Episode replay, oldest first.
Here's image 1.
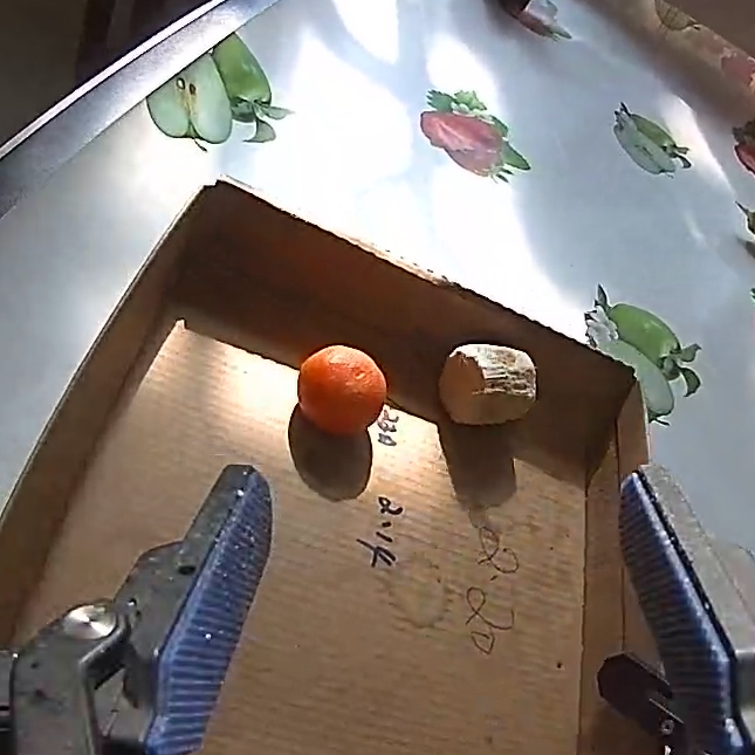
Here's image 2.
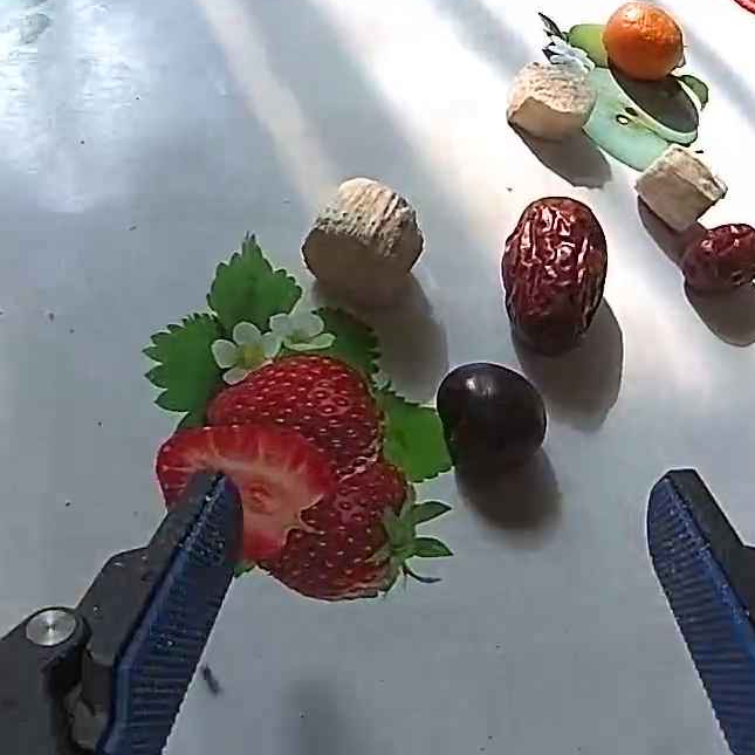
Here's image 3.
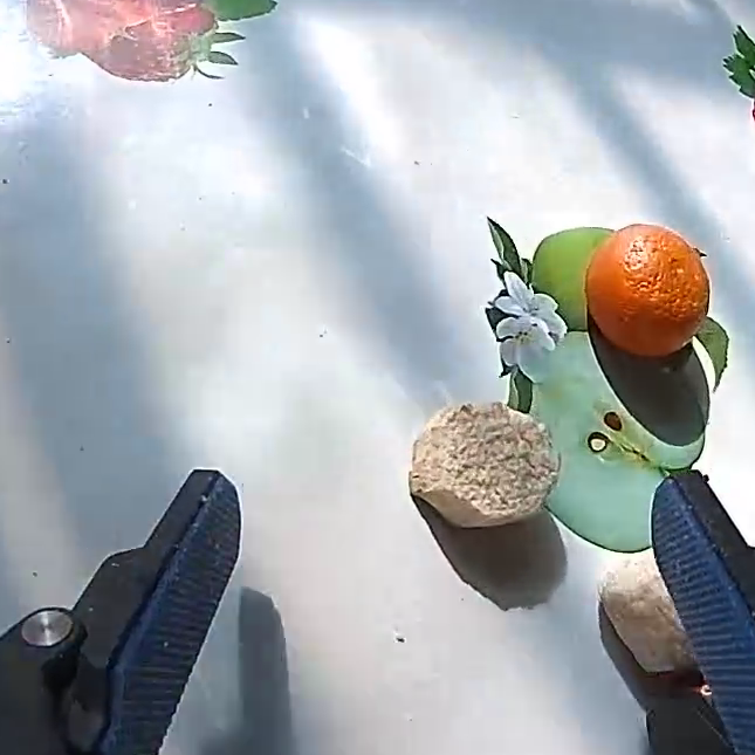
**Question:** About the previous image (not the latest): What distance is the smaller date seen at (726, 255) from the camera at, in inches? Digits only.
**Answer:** 8.3

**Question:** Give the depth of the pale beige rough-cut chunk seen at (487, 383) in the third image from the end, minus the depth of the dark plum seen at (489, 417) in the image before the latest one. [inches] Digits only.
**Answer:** 4.4

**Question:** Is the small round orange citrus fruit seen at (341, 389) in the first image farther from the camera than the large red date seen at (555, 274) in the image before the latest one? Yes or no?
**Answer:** Yes

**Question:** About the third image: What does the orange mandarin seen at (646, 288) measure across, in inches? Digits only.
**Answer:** 1.3

